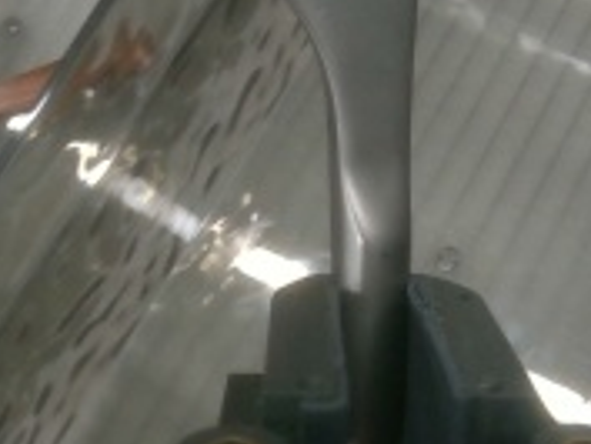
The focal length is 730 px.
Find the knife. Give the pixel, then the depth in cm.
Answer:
(358, 48), 8.2 cm

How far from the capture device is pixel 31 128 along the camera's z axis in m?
0.172

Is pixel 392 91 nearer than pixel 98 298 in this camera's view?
Yes

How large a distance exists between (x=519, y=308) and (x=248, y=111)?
0.351ft

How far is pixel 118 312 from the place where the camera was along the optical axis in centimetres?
21.3

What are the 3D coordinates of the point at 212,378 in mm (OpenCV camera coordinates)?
(-26, 49, 223)

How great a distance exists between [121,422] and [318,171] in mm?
102

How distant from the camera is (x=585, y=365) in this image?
0.716 ft

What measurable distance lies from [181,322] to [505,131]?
0.124 m

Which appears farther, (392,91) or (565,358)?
(565,358)

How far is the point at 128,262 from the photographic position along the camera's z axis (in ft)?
0.682

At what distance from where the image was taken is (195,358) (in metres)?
0.225

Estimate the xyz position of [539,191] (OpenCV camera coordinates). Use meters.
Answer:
(0.079, -0.009, 0.237)

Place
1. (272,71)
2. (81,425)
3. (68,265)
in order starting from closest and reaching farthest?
(68,265), (81,425), (272,71)

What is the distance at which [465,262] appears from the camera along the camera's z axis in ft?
0.757

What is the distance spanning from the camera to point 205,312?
0.230 m

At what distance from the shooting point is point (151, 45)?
0.645 ft
